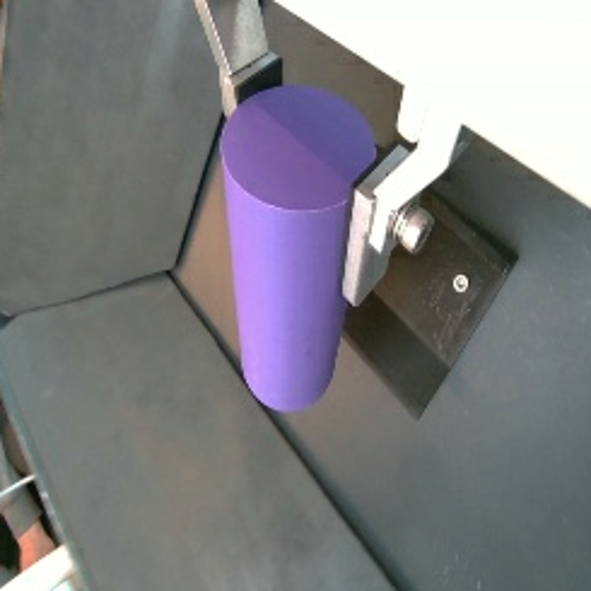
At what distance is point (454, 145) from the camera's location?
9.1 centimetres

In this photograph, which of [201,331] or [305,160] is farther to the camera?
[201,331]

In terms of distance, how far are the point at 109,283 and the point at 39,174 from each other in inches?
4.55

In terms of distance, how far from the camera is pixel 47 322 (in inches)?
17.95

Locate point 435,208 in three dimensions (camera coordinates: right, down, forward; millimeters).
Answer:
(89, -41, 240)

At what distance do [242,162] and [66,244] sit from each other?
0.409m

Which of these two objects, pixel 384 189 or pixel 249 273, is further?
pixel 249 273

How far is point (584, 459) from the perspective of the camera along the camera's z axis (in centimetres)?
25.1

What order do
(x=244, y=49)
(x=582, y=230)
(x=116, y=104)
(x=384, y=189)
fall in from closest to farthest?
(x=384, y=189), (x=244, y=49), (x=582, y=230), (x=116, y=104)

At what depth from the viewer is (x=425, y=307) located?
0.964ft

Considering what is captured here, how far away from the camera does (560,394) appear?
256 millimetres

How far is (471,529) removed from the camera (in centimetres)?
29.5

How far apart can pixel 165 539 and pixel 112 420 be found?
0.373 feet

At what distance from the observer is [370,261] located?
0.398 feet

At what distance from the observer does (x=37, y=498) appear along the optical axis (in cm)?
107.6

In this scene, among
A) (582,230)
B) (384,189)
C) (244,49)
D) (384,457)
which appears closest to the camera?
(384,189)

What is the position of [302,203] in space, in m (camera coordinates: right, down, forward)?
(0.002, -0.020, 0.107)

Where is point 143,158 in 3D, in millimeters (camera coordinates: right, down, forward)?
(-165, -112, 404)

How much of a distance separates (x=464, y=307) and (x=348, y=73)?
173mm

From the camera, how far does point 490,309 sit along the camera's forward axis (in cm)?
27.5

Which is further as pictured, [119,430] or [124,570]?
[119,430]

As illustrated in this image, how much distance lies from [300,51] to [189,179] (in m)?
0.159

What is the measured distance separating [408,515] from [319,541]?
8.2 centimetres
